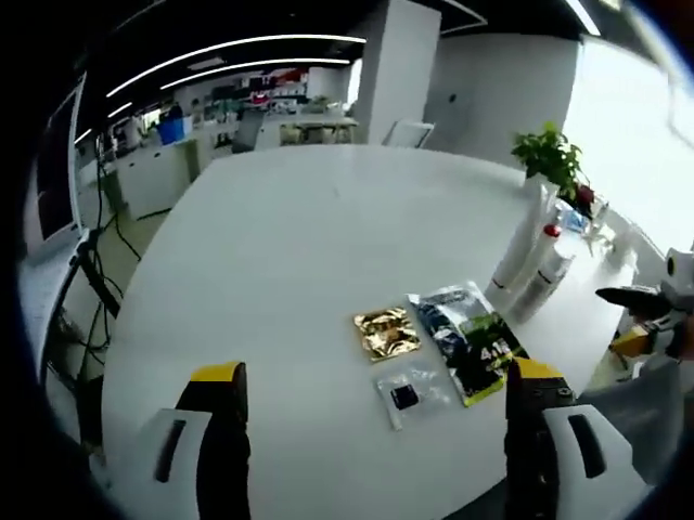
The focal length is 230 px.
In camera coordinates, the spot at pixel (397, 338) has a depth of 25 cm.
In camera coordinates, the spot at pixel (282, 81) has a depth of 336 cm.
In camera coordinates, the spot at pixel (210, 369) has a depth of 8 cm.
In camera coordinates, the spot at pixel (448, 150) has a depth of 279 cm.
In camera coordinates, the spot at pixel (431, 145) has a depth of 303 cm.
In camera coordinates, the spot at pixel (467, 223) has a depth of 48 cm.
